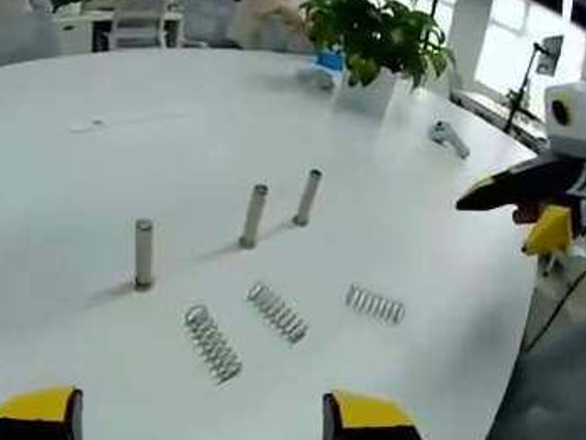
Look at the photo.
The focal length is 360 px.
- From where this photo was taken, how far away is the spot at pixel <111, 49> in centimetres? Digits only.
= 243.5
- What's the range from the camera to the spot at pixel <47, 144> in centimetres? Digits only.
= 37.1
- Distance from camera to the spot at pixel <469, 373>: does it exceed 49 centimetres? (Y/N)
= N
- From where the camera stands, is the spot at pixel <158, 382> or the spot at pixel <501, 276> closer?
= spot at pixel <158, 382>
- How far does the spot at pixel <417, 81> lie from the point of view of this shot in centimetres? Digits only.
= 85.3
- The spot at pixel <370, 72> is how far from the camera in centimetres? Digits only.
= 78.2
